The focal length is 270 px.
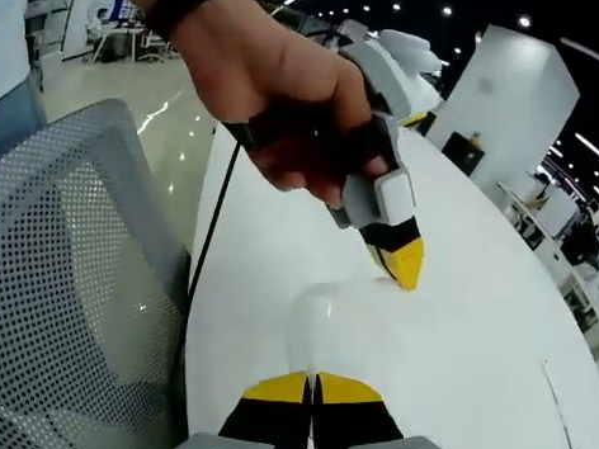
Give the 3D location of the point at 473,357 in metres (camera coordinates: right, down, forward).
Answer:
(0.237, 0.179, 0.274)

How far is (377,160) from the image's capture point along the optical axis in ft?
0.498

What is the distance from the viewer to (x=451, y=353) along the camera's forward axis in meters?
0.267

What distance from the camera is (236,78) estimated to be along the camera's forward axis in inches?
5.33

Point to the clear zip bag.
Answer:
(329, 313)

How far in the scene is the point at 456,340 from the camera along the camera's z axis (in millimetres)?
288

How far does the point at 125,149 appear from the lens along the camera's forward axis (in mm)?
164

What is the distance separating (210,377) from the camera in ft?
0.558

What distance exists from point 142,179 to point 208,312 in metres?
0.126

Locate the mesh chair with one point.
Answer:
(24,324)

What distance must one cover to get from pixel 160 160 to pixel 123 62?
3586 mm

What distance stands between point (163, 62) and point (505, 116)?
519.0 cm

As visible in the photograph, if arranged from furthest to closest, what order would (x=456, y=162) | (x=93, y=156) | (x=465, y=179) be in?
(x=456, y=162)
(x=465, y=179)
(x=93, y=156)

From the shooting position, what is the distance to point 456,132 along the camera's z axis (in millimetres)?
2166

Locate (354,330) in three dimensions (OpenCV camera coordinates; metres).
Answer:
(0.056, 0.108, 0.252)

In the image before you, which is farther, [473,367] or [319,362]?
[473,367]

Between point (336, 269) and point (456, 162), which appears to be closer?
point (336, 269)

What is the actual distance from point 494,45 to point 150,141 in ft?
11.232

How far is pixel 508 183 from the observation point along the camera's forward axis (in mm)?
1921
